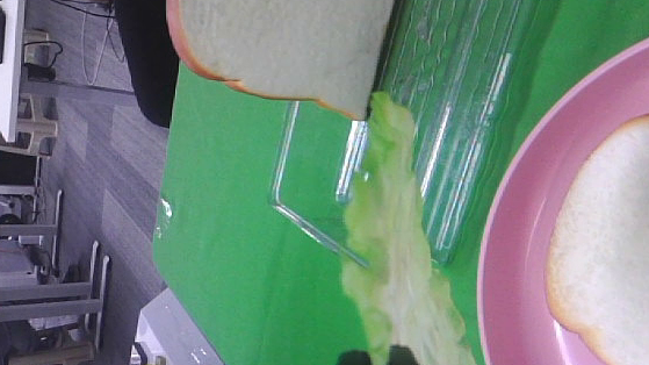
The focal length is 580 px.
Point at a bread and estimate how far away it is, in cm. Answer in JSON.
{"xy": [275, 40], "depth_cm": 32.5}
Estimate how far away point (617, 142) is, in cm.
22.8
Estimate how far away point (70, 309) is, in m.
3.097
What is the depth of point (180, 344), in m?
1.242
